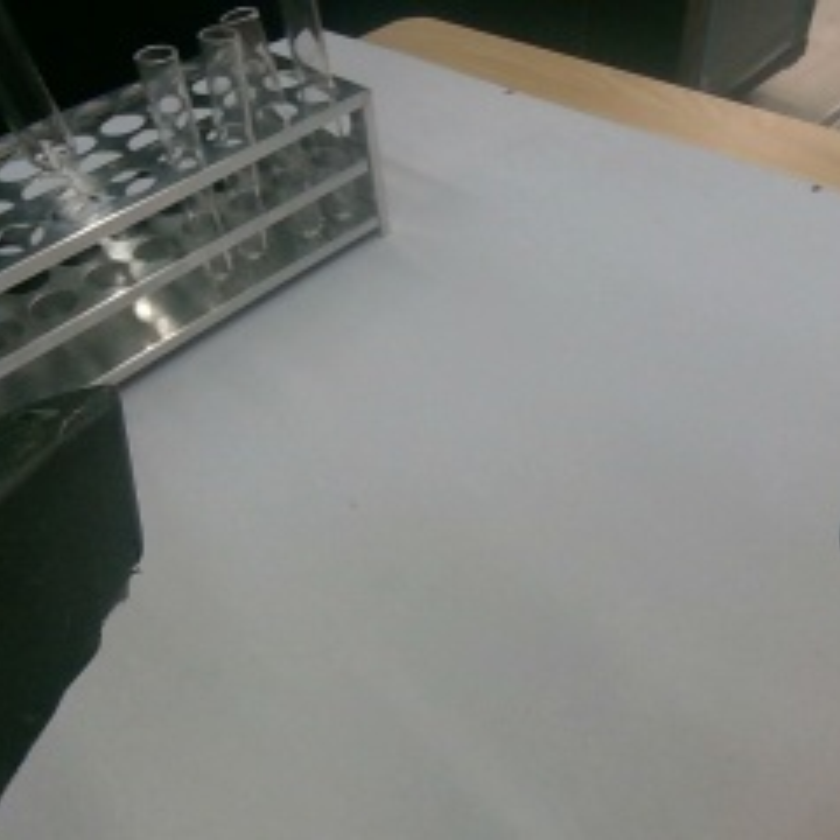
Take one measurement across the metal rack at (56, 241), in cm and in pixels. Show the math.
True size: about 9.5 cm
Endpoints: (23, 159), (113, 379)
Size in the image = sqrt((113 - 23)^2 + (379 - 159)^2) = 238 px
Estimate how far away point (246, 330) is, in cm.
33.8
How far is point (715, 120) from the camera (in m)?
0.473
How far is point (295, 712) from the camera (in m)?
0.218
